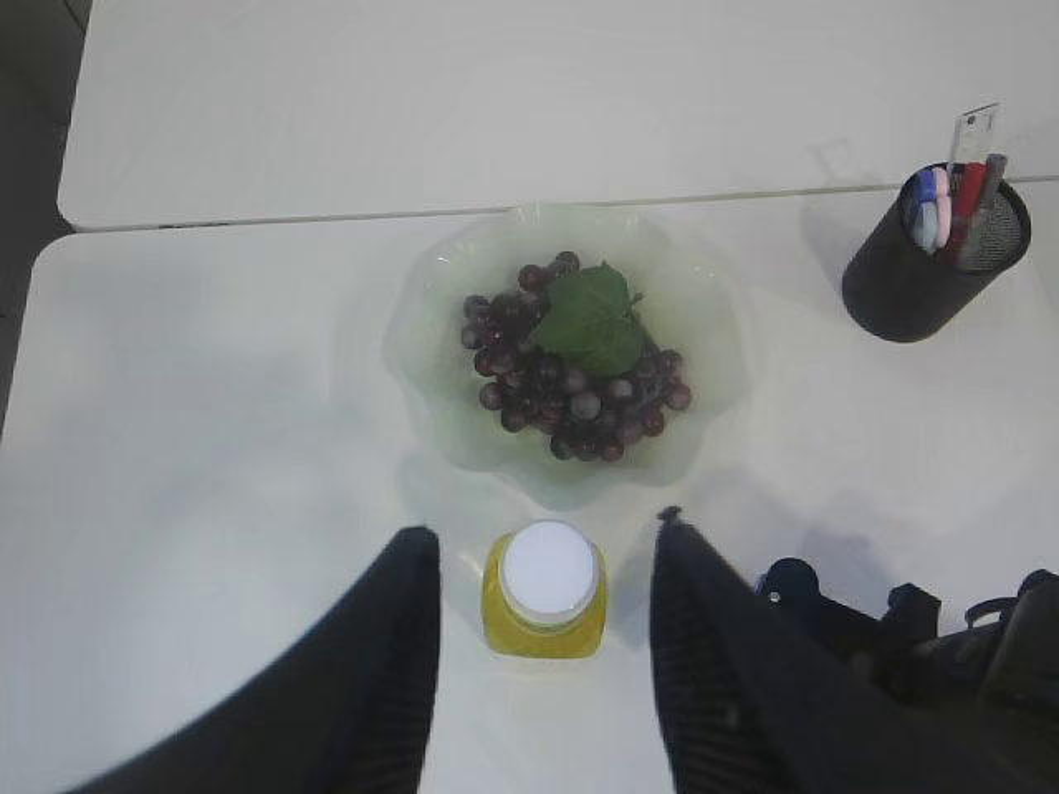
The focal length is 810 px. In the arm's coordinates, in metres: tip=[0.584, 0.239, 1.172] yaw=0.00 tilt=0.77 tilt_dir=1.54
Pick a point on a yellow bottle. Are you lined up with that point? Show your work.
Yellow bottle: pixel (546, 578)
Spot straight below the gripper: (512, 689)
Offset right in the picture ≈ 0.011 m
Offset up in the picture ≈ 0.034 m
Picture right, in the arm's axes = (cos(yaw), sin(yaw)) = (cos(0.00), sin(0.00)) = (1.000, 0.000)
Picture up, in the arm's axes = (-sin(yaw), cos(yaw)) = (0.000, 1.000)
Move = offset right · picture right + offset up · picture up = 0.011 · (1.000, 0.000) + 0.034 · (0.000, 1.000) = (0.011, 0.034) m
Goal = tip + move = (0.584, 0.239) + (0.011, 0.034) = (0.595, 0.273) m
Distance to move = √(0.011² + 0.034²) = 0.036 m
Lined up (within 0.02 m)? 0.036 ≥ 0.02, so no
